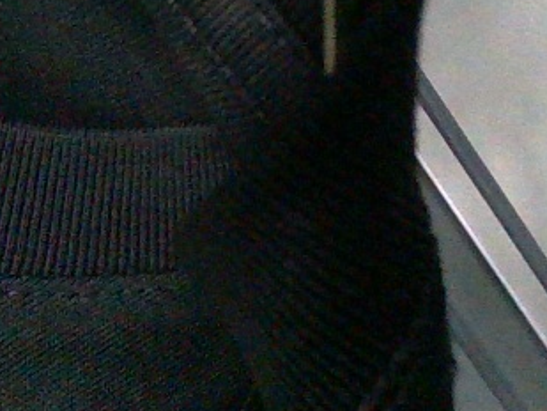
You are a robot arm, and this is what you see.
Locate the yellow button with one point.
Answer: No yellow button visible.
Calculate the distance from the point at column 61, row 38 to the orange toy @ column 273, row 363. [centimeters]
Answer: Not in the image.
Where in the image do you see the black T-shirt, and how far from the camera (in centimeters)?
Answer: column 41, row 9, 9.3 centimetres
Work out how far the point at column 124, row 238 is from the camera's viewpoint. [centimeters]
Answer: 8.9
